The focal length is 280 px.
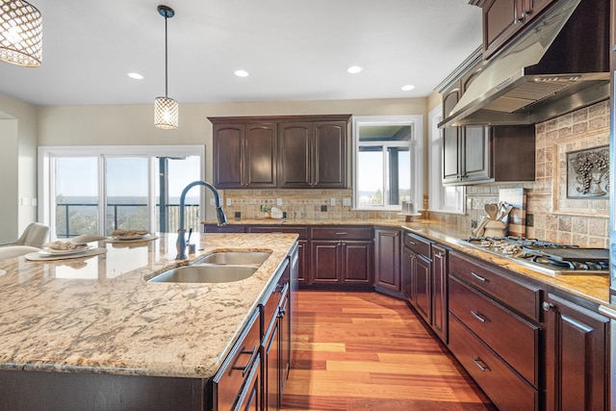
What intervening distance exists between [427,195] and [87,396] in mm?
4150

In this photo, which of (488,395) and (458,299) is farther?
(458,299)

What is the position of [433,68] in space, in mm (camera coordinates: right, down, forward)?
(1415, -1540, 3188)

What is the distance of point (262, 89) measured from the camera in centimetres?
382

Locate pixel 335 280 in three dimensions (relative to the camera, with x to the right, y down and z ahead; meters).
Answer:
(0.35, 0.95, 3.59)

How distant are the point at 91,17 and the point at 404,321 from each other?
12.4 feet

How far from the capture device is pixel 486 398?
171 cm

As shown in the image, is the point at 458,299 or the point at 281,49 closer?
the point at 458,299

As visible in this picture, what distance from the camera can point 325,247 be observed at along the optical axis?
3596 mm

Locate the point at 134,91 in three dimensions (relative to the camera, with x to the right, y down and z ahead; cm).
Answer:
(-239, -156, 389)

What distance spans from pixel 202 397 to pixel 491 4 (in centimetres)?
256

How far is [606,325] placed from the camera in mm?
939

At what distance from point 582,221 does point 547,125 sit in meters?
0.70

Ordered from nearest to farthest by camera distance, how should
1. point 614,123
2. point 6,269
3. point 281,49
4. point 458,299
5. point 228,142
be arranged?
1. point 614,123
2. point 6,269
3. point 458,299
4. point 281,49
5. point 228,142

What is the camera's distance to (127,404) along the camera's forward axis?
57cm

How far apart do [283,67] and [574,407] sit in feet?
11.0

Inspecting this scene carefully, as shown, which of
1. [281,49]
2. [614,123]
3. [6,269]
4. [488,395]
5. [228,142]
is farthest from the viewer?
[228,142]

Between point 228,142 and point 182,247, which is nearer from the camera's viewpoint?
point 182,247

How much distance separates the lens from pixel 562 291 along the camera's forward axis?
112 centimetres

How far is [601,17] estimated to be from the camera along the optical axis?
4.23 feet

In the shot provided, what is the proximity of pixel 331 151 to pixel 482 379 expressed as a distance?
2.89 metres

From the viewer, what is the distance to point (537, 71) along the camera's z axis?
130 cm

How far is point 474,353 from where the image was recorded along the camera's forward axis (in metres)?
1.73
